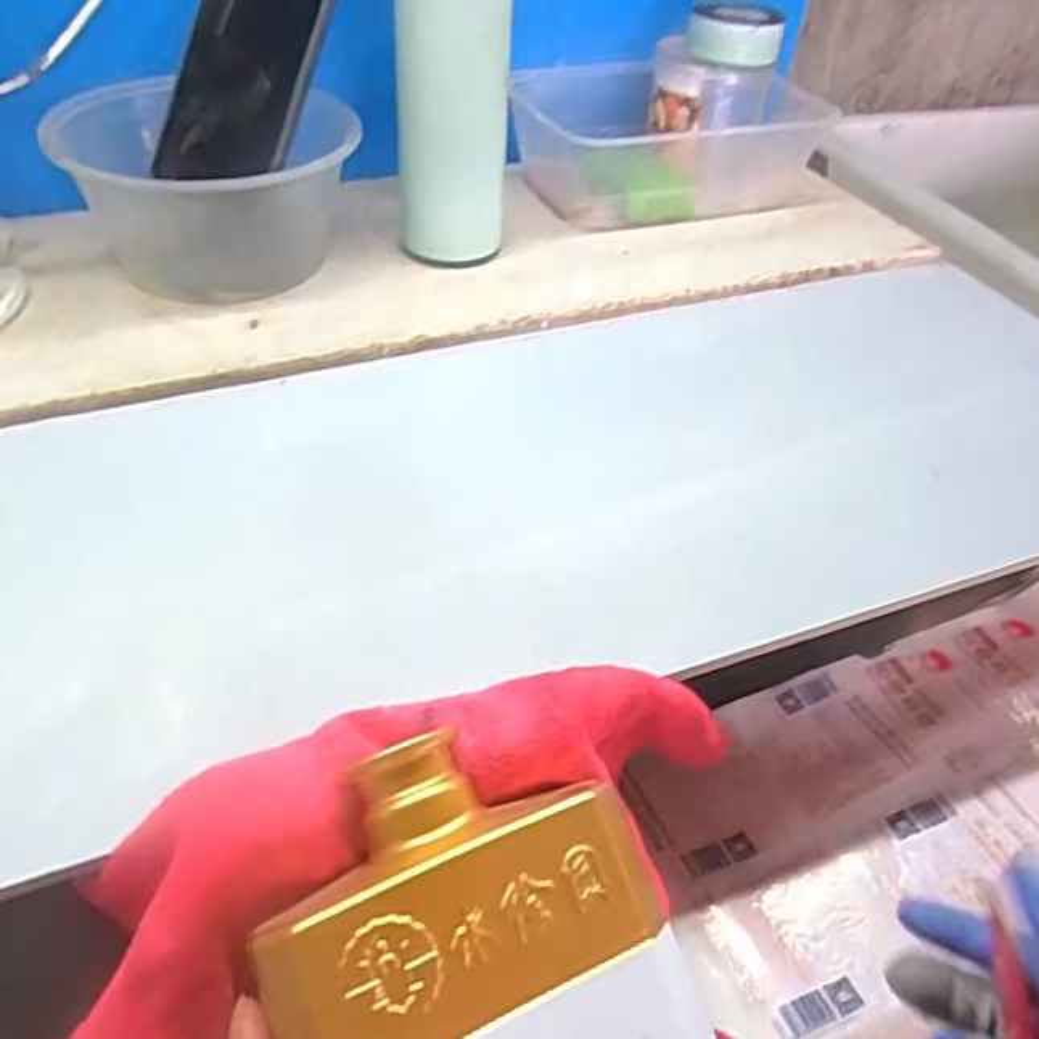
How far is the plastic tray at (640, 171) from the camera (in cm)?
67.2
